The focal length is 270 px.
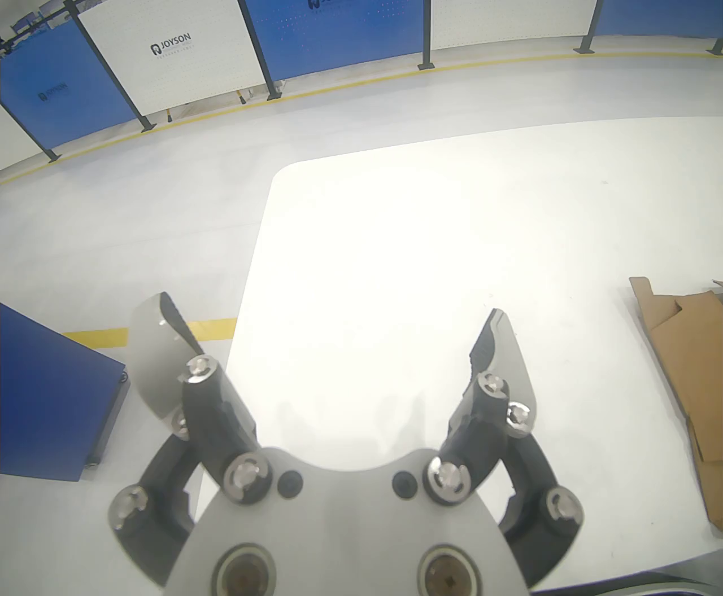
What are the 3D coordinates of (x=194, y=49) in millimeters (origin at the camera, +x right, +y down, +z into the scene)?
(-1547, -2443, 2462)

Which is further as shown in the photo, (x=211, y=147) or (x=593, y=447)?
(x=211, y=147)

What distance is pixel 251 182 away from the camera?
6.142ft

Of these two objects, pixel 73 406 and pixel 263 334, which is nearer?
pixel 263 334

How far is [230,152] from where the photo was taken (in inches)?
87.39

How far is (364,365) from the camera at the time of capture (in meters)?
0.28

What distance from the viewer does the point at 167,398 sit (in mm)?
81

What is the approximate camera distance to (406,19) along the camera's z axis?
222.6 cm

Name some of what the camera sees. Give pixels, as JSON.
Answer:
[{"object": "carton", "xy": [686, 350]}]

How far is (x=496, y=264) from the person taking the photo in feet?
1.06

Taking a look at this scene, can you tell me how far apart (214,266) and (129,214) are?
112.3 cm

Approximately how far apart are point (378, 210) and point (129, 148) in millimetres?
3690

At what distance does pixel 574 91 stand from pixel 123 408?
3466 mm

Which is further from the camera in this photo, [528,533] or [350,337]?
[350,337]

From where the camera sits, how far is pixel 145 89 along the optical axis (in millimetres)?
2774

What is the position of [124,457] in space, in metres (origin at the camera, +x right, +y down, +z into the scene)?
(-0.867, 0.609, 0.972)

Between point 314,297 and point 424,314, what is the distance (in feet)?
0.44

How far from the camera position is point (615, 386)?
22.8cm
